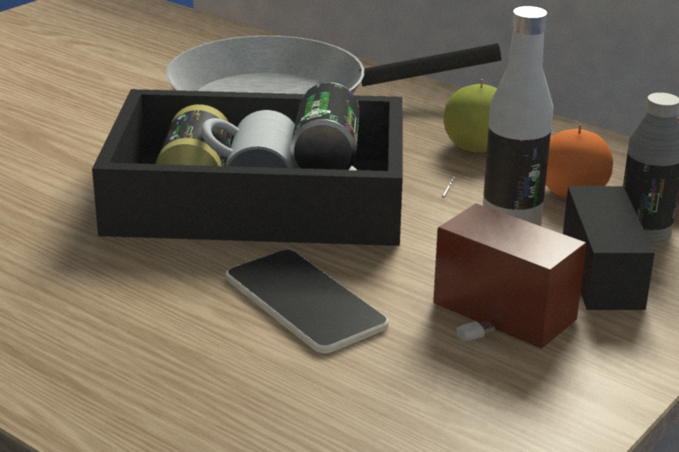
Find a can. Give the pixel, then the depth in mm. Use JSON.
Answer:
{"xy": [326, 128], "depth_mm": 1242}

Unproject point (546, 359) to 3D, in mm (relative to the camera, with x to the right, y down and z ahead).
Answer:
(176, 114, 1070)

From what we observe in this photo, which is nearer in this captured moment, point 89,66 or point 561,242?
point 561,242

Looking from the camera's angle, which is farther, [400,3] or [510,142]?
[400,3]

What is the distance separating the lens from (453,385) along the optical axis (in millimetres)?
1036

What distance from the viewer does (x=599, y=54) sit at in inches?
67.19

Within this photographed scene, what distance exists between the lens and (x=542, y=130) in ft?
3.903

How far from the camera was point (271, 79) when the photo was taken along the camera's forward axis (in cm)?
160.4

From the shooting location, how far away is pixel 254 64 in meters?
1.622

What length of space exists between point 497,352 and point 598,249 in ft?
0.438

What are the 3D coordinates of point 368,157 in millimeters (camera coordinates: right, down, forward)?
(33, -76, 1400)

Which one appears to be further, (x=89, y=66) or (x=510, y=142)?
(x=89, y=66)

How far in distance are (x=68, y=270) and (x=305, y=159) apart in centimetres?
25.6

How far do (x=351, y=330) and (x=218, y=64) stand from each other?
614 millimetres

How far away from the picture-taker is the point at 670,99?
3.948 feet

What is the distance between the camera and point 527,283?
1.066m

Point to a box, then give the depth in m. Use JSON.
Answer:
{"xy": [508, 274], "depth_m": 1.076}

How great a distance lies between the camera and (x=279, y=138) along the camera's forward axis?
1.280 meters

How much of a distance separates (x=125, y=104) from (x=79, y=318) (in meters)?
0.316
